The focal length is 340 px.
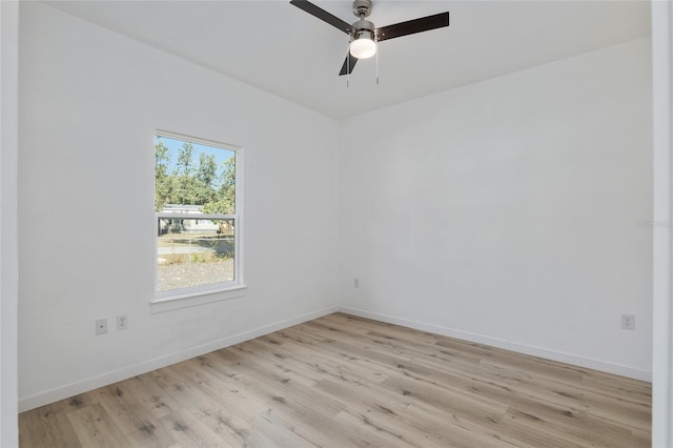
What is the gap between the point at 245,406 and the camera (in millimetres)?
2307

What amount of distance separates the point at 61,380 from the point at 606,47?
4951 mm

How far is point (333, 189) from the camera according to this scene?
4711mm

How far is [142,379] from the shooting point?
8.79 feet

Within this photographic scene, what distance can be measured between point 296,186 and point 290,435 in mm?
2773

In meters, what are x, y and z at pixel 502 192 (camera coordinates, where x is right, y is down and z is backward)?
(1.66, -0.31, -3.37)

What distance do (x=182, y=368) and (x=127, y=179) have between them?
1.65 m

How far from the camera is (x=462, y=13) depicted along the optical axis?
239cm

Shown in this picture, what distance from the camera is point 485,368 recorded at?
2.91 meters

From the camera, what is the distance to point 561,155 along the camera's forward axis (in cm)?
305

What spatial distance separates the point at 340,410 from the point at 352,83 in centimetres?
301

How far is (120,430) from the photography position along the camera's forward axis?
6.68ft

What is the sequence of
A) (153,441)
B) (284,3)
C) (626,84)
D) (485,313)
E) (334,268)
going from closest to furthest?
(153,441), (284,3), (626,84), (485,313), (334,268)

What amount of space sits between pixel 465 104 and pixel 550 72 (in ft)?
2.58

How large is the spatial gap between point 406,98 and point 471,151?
1012 millimetres

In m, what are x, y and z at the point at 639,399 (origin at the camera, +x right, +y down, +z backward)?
(2.16, 1.25, -2.40)

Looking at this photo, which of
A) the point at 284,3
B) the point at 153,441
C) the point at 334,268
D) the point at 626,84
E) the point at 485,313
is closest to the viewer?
the point at 153,441

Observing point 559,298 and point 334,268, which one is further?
point 334,268

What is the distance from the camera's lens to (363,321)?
4.30 metres

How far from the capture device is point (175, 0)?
7.46 ft

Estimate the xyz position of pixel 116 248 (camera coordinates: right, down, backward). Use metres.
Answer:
(-1.74, 0.19, -2.65)

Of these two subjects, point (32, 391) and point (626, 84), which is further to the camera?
point (626, 84)
